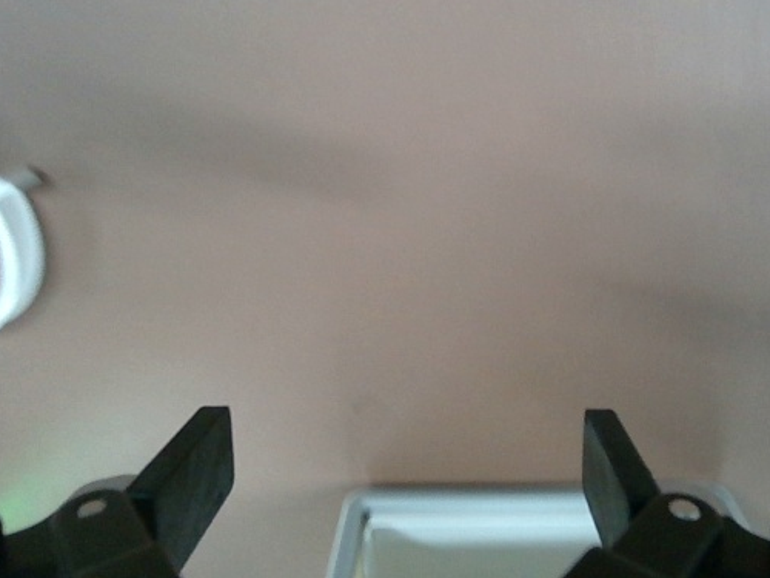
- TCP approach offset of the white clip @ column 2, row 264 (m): 0.222
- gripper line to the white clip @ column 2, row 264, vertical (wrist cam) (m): 0.012 up
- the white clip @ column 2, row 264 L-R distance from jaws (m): 0.278 left
